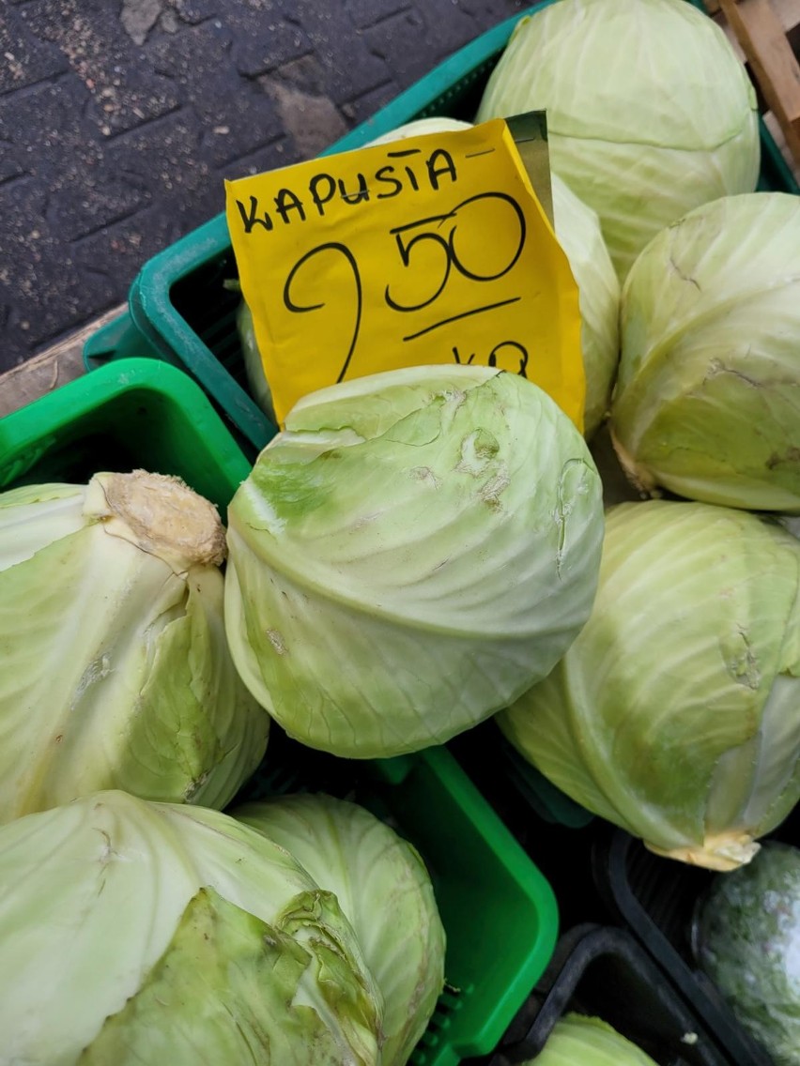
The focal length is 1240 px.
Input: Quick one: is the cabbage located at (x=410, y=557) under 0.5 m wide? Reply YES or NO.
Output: YES.
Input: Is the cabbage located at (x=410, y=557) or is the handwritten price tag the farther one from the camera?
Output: The handwritten price tag.
